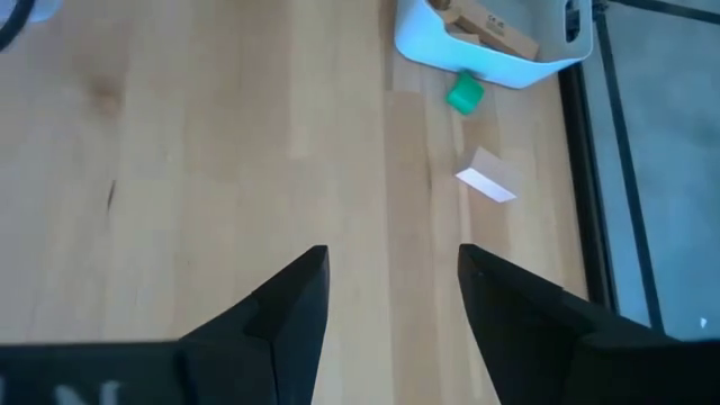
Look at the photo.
Prompt: Give your best guess for how wide the green block seen at <465, 95> is. I need it in m. Number only.
Response: 0.033

Prompt: How far is the pale block seen at <486, 183> from the green block seen at <465, 95> in m? Number only.
Response: 0.100

